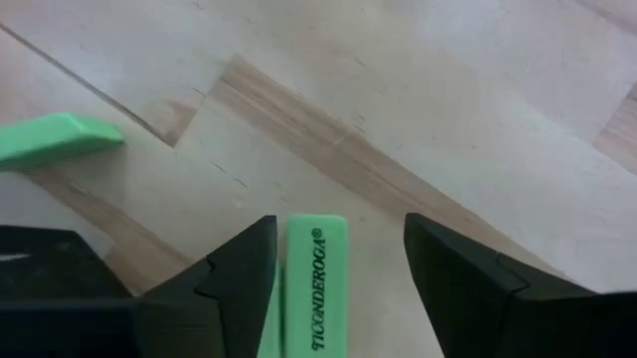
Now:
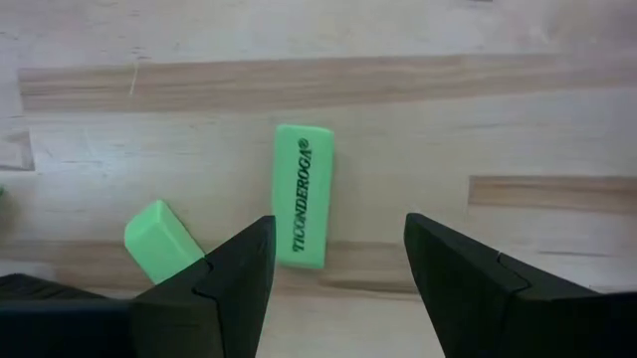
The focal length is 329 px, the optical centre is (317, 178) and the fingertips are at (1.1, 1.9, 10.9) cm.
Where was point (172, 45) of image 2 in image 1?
[398, 142]
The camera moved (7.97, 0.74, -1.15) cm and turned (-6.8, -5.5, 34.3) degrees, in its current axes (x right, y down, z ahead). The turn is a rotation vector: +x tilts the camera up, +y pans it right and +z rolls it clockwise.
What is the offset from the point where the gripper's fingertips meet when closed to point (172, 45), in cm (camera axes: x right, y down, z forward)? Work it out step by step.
In image 1: (398, 142)
Lens distortion: small
Without the rotation = (398, 142) rotated by (6.8, 5.5, -34.3) degrees = (385, 51)
Parallax in x = 385 − 172 = 213 px
Pixels from centre = 385 − 317 = 68 px
Depth = (focal length × move right − pixels from centre × move ahead) / parallax = (329 × 7.97 − 68 × (-1.15)) / 213 = (2622.13 − (-78.2)) / 213 = 2700.33 / 213 = 12.7 cm
Right of the camera = (x − centre x) × depth / focal length = (172 − 317) × 12.7 / 329 = -5.6 cm
Down from the camera = (y − centre y) × depth / focal length = (45 − 178) × 12.7 / 329 = -5.1 cm
From the fingertips = (right, down, depth) − fingertips = (-5.6, -5.1, 12.7) − (1.1, 1.9, 10.9) = (-6.7, -7.0, 1.8) cm
Between the fingers? no
